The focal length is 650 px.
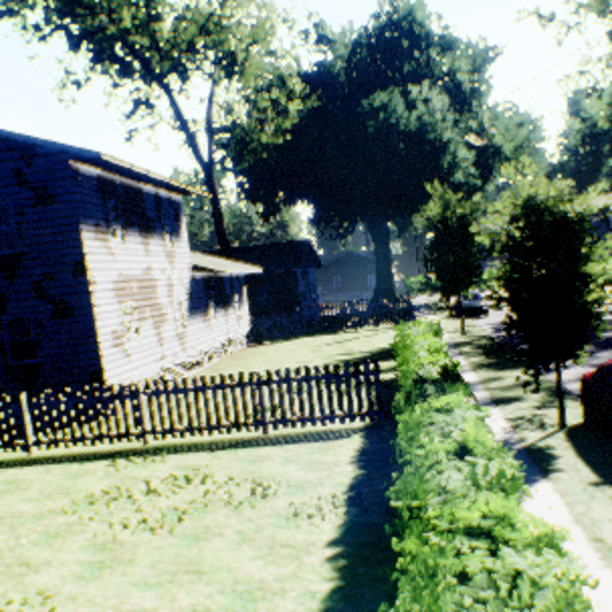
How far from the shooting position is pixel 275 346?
3790 cm

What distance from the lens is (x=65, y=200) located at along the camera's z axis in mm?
20782

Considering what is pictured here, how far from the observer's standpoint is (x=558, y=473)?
33.9ft

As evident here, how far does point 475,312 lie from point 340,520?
106 ft

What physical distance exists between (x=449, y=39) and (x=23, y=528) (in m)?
57.5

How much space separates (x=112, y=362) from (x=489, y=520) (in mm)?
18242

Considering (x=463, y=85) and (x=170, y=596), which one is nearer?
(x=170, y=596)

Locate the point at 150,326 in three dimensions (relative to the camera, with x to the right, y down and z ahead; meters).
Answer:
(-5.85, 0.87, 25.09)

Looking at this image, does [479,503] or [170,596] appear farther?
[170,596]

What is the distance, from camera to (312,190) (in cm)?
5295

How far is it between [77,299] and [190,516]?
11899mm

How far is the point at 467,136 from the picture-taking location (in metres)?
62.8

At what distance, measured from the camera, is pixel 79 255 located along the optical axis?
20819mm

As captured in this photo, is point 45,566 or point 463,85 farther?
point 463,85

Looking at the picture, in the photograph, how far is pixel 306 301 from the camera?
4964 cm

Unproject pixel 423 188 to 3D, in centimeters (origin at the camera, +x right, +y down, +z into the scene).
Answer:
(980, -947, 5383)

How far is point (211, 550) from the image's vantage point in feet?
30.5

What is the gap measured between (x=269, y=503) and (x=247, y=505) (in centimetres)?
39

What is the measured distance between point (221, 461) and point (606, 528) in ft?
27.6

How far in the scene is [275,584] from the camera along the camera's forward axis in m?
7.94

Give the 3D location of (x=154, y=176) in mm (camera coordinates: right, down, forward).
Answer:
(-5346, -4517, 24039)

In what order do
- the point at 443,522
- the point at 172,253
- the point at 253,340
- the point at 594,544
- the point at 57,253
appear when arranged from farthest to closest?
the point at 253,340 → the point at 172,253 → the point at 57,253 → the point at 594,544 → the point at 443,522

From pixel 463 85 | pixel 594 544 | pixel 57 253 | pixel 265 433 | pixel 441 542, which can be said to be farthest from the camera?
pixel 463 85
